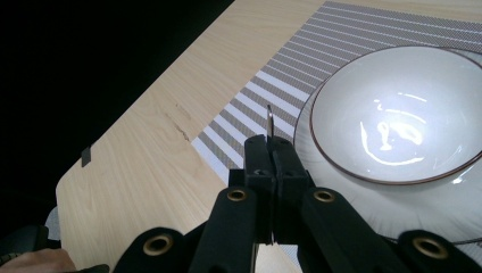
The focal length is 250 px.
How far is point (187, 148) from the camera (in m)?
0.36
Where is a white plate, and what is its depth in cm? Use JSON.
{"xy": [435, 206], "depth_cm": 18.7}
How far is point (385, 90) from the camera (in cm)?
20.9
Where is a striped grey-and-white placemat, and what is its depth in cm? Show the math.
Location: (347, 31)
Edge pixels: (204, 130), (425, 16)
Size in the image = sqrt((425 - 204)^2 + (130 - 16)^2) = 249 px
Actual size: about 30.7 cm
Distance from the camera = focal length * actual size / size in the image = 250 * 30.7 / 249 = 30.8 cm
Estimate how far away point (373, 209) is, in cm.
20.3
